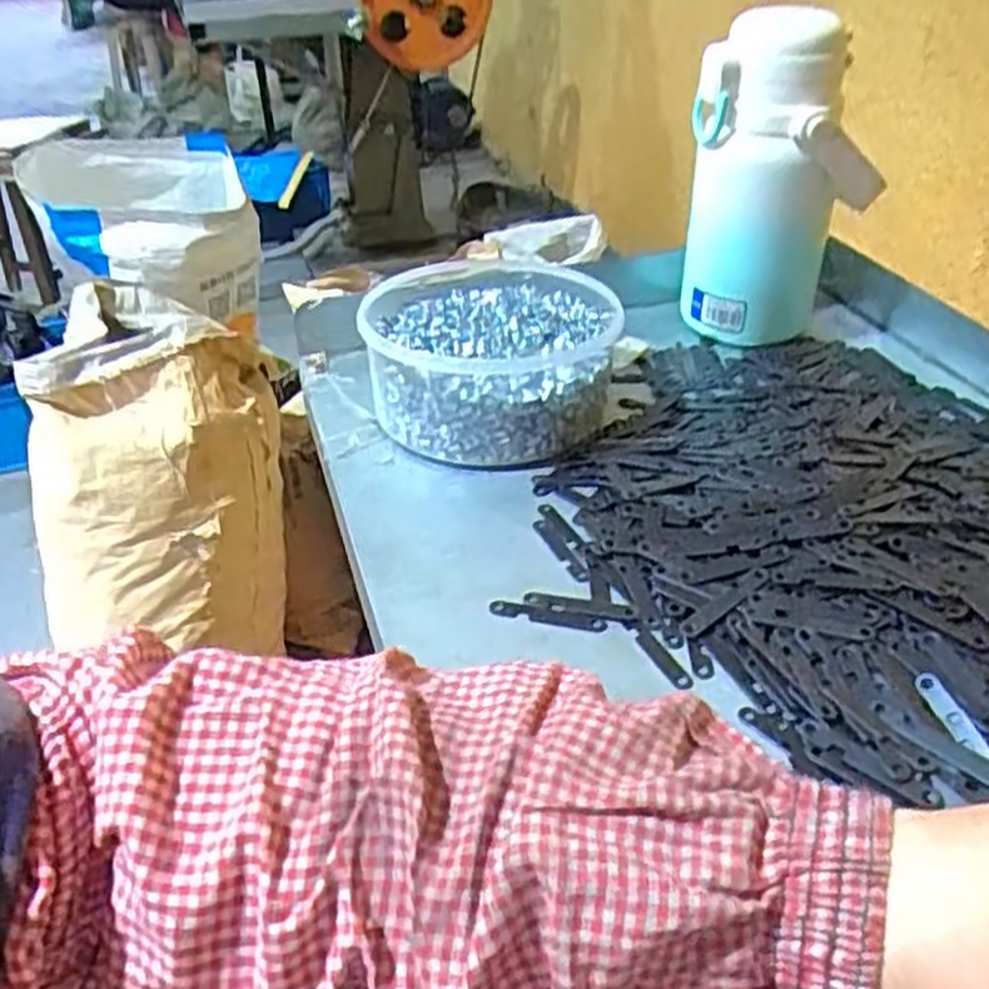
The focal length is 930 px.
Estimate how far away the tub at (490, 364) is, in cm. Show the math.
Endpoints: (355, 322), (624, 322)
Real span: about 16.5 cm
Span in the image = 624 - 355 = 269 px
Depth = focal length * real span / span in the image = 930 * 16.5 / 269 = 57.0 cm
